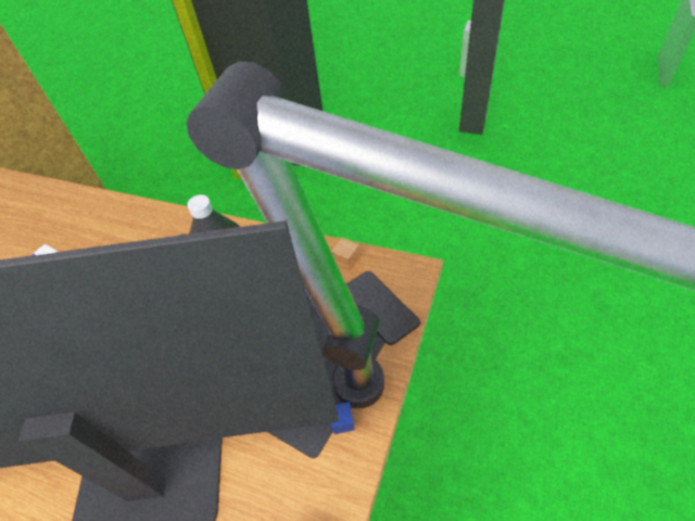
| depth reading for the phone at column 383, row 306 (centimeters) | 91 |
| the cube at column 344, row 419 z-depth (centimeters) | 76 |
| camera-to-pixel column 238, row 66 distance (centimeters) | 43 |
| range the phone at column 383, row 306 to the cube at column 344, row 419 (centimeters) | 24 |
